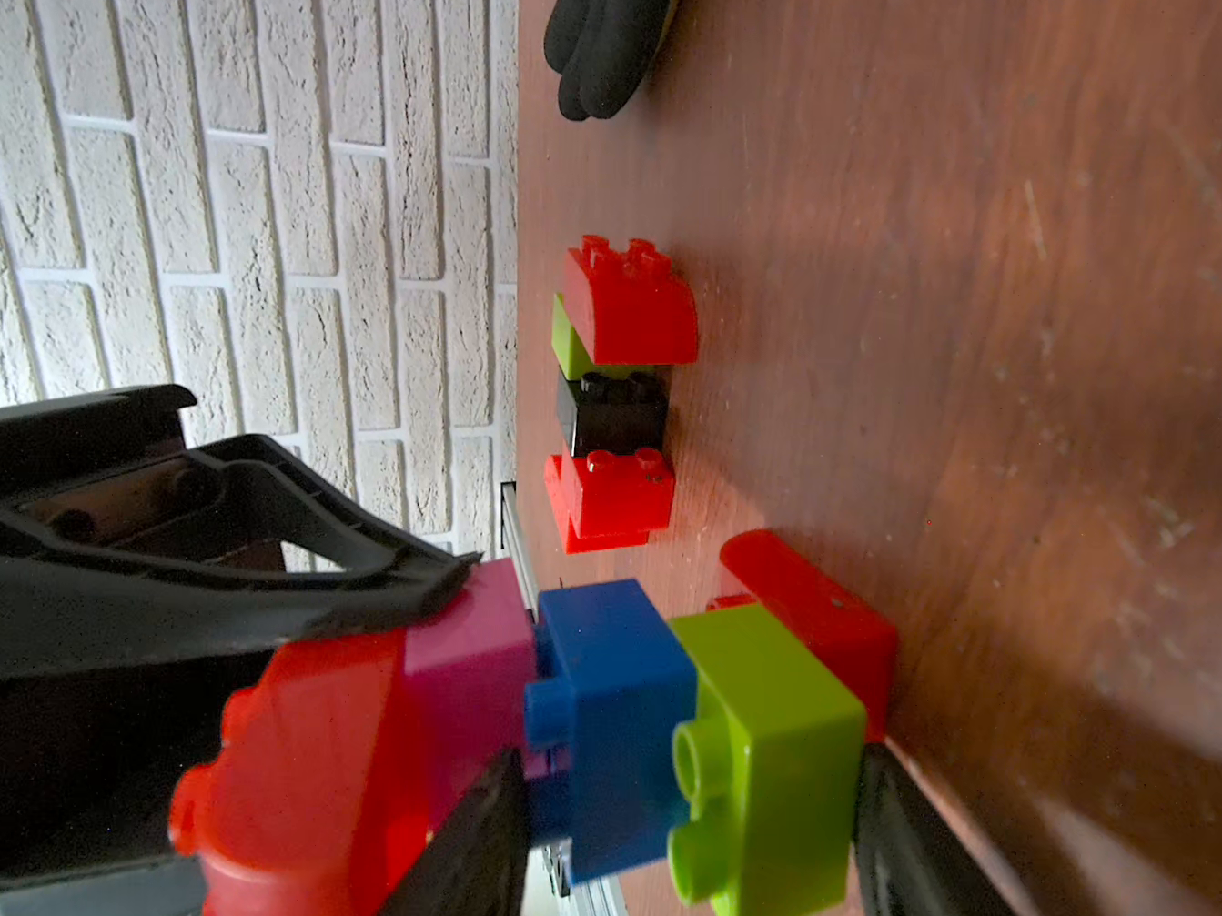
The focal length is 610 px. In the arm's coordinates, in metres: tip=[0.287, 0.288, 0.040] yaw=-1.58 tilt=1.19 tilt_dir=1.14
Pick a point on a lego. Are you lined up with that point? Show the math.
Lego: at (615, 690)
Spot straight below the gripper: (701, 782)
Error right in the picture ≈ -0.002 m
Error up in the picture ≈ 0.015 m
Picture right, in the arm's axes = (cos(yaw), sin(yaw)) = (cos(-1.58), sin(-1.58)) = (-0.009, -1.000)
Picture up, in the arm's axes = (-sin(yaw), cos(yaw)) = (1.000, -0.009)
Move = error right * picture right + error up * picture up = -0.002 * (-0.009, -1.000) + 0.015 * (1.000, -0.009) = (0.015, 0.002) m
Target = tip + move = (0.287, 0.288) + (0.015, 0.002) = (0.302, 0.290) m
Length of the move = sqrt(0.015^2 + 0.002^2) = 0.015 m
Lined up (within 0.02 m)? 0.015 < 0.02, so yes
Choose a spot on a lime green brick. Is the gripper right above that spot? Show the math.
Lime green brick: at (767, 755)
Spot straight below the gripper: (701, 782)
Error right in the picture ≈ 0.014 m
Error up in the picture ≈ 0.011 m
Picture right, in the arm's axes = (cos(yaw), sin(yaw)) = (cos(-1.58), sin(-1.58)) = (-0.009, -1.000)
Picture up, in the arm's axes = (-sin(yaw), cos(yaw)) = (1.000, -0.009)
Move = error right * picture right + error up * picture up = 0.014 * (-0.009, -1.000) + 0.011 * (1.000, -0.009) = (0.011, -0.014) m
Target = tip + move = (0.287, 0.288) + (0.011, -0.014) = (0.298, 0.274) m
Length of the move = sqrt(0.011^2 + (-0.014)^2) = 0.018 m
Lined up (within 0.02 m)? 0.018 < 0.02, so yes
